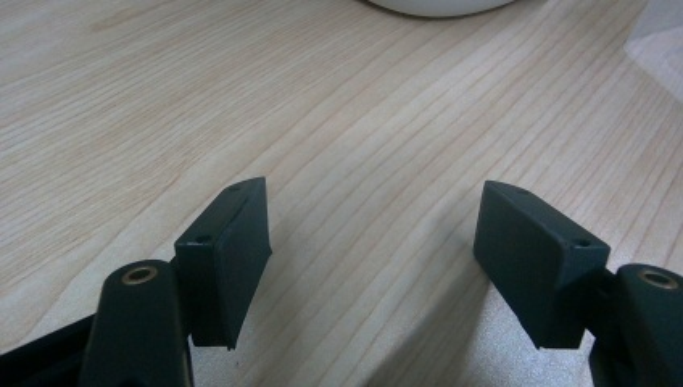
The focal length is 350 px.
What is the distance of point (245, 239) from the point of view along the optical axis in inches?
3.15

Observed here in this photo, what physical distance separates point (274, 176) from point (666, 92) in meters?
0.16

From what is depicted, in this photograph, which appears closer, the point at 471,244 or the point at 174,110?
the point at 471,244

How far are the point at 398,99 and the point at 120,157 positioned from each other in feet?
0.36

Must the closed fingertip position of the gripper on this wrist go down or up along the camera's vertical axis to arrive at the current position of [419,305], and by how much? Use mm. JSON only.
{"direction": "down", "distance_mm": 25}

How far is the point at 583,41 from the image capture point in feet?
0.52

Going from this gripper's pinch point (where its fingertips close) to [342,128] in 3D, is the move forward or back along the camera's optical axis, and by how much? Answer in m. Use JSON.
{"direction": "forward", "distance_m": 0.021}

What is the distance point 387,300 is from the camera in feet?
0.34

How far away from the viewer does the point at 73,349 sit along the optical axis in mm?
60

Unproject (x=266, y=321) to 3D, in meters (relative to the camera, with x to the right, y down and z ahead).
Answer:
(-0.022, 0.037, 0.101)

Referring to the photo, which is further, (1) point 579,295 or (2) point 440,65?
(2) point 440,65

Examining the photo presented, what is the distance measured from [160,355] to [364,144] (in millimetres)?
98

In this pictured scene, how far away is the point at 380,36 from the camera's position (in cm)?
16.0

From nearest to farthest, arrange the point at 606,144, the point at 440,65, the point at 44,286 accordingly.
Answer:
1. the point at 44,286
2. the point at 606,144
3. the point at 440,65

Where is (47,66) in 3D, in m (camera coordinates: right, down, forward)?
(-0.128, -0.055, 0.151)

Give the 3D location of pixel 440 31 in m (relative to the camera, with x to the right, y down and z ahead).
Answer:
(0.046, -0.075, 0.162)

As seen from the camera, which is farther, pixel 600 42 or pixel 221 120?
pixel 600 42

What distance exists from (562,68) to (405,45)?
0.07 meters

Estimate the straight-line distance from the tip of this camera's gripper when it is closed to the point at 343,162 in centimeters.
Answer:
2.5

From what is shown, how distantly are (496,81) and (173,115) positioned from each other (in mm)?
133

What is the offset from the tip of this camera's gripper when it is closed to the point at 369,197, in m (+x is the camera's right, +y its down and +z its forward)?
(0.000, -0.006, 0.007)

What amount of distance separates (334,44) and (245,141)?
0.06m

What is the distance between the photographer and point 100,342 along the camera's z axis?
50 millimetres

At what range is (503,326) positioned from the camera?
0.328 ft

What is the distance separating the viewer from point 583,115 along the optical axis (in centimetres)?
13.7

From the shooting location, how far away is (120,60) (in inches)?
6.03

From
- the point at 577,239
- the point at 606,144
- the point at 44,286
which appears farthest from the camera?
the point at 606,144
